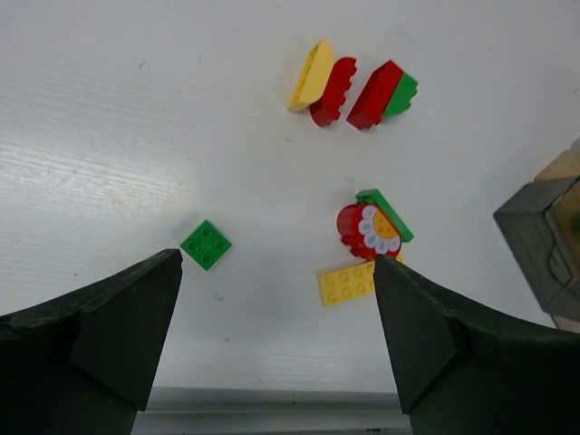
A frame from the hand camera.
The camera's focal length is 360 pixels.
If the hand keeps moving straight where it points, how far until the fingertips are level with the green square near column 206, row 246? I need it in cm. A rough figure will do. Approx. 9 cm
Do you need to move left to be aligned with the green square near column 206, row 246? Yes
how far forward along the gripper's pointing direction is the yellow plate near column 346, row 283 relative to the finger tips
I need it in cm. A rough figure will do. Approx. 9 cm
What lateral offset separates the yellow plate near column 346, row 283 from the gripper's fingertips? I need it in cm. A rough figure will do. 6 cm right
